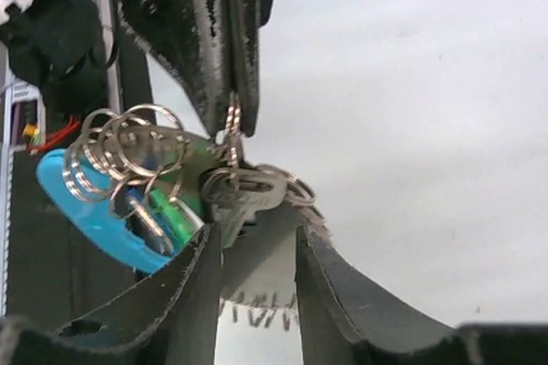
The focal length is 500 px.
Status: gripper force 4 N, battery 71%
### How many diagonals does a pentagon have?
A pentagon has five diagonals.

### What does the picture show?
Dark gripper jaws are near a bunch of metal rings and a blue item, with a pale surface behind them.

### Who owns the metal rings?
Can't tell from the photo.

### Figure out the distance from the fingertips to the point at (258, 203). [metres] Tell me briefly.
Estimated at 0.009 meters.

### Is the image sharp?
No, it looks somewhat soft and grainy.

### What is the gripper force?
4 N

